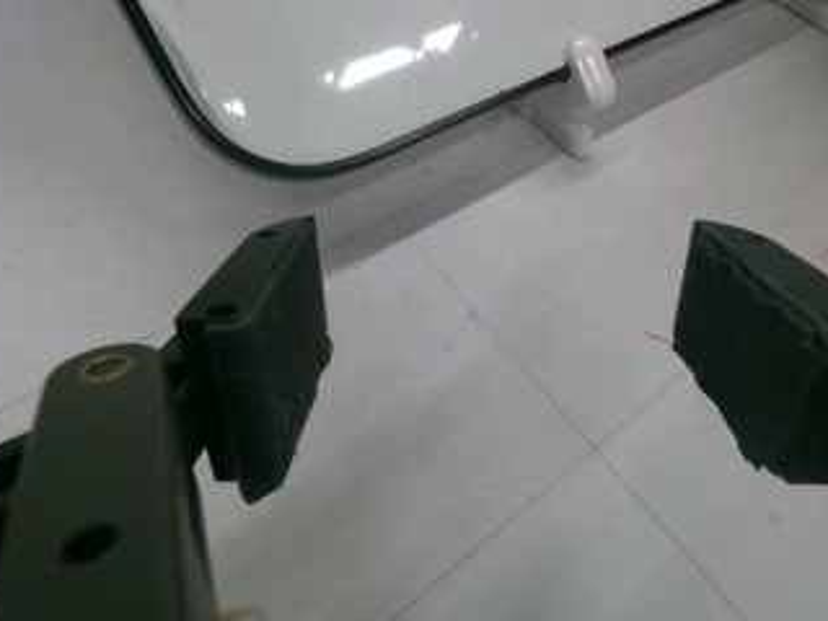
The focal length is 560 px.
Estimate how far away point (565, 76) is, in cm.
17.8
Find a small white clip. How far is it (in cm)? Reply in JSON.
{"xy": [557, 109], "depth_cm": 19.2}
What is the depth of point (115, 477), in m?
0.056
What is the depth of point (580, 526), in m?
0.134
